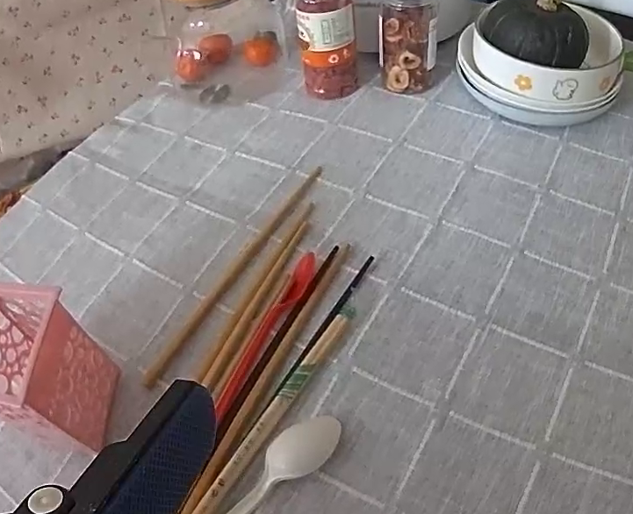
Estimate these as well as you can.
Give me the depth of pixel (25, 272). Round it. 18 inches.
Which one is farther, camera-wise: pixel (542, 417) or pixel (432, 172)? Pixel (432, 172).
So which is further, pixel (306, 222) or pixel (492, 332)? Pixel (306, 222).
I want to know how far pixel (254, 161) is from the camera. Round it. 20 inches.
If you stretched a string from pixel (542, 417) straight to pixel (306, 222), how long would it be? Round it. 9 inches.
How far do you reckon pixel (492, 332) is from pixel (432, 172)? Round it. 6 inches.
How far is pixel (514, 96) from me, looking through this camera? Round it. 18 inches.
